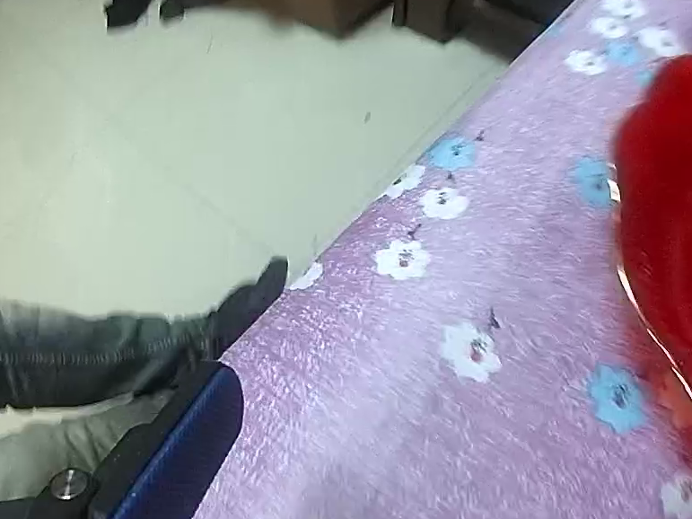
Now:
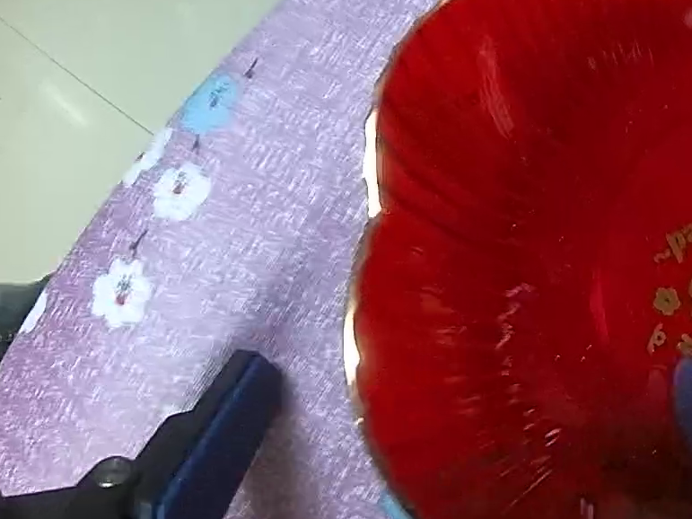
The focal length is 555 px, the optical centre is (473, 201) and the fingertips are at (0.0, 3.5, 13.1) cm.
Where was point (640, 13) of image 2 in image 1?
out of view
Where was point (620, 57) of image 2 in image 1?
out of view
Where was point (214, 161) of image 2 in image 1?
[467, 187]
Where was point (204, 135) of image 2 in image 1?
[455, 171]
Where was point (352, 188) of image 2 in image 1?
[562, 208]
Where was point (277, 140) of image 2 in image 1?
[510, 178]
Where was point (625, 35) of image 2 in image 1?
out of view
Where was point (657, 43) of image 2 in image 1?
out of view
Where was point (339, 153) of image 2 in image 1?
[552, 189]
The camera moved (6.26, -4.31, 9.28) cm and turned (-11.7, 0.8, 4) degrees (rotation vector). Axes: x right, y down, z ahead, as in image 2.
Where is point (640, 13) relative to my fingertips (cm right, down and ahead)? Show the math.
Match in image 1: out of view, so can't triangulate
Depth ≈ 13.6 cm
Right of the camera ≈ 4.4 cm
Down from the camera ≈ -5.0 cm
From the fingertips = (right, down, depth) - fingertips = (4.4, -5.0, 13.6) - (0.0, 3.5, 13.1) = (4.4, -8.5, 0.5) cm
Between the fingers? no
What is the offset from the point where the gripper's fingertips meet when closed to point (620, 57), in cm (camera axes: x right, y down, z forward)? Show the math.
Match in image 1: out of view, so can't triangulate
Depth ≈ 13.6 cm
Right of the camera ≈ 3.8 cm
Down from the camera ≈ -3.7 cm
From the fingertips = (right, down, depth) - fingertips = (3.8, -3.7, 13.6) - (0.0, 3.5, 13.1) = (3.8, -7.2, 0.5) cm
Between the fingers? no
